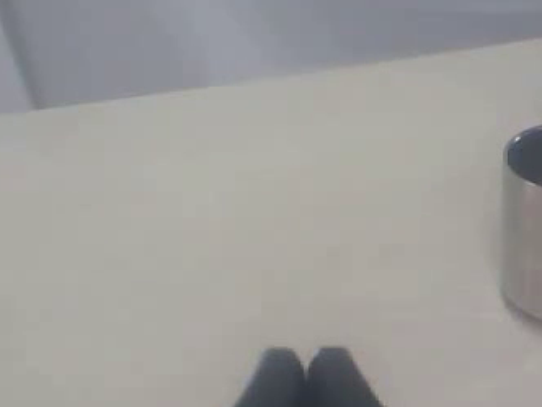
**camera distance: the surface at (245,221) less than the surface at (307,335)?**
No.

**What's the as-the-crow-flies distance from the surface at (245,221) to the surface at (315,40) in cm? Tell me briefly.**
Close to 51.4 cm.

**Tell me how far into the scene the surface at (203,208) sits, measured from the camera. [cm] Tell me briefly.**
Roughly 50.4 cm.

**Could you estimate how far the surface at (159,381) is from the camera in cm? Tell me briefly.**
Looks like 37.6 cm.

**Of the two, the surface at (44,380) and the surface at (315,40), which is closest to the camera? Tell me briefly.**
Should be the surface at (44,380).

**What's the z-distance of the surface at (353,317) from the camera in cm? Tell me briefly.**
39.6 cm from the camera.

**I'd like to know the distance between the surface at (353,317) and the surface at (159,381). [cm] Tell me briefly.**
About 9.8 cm, straight-line.

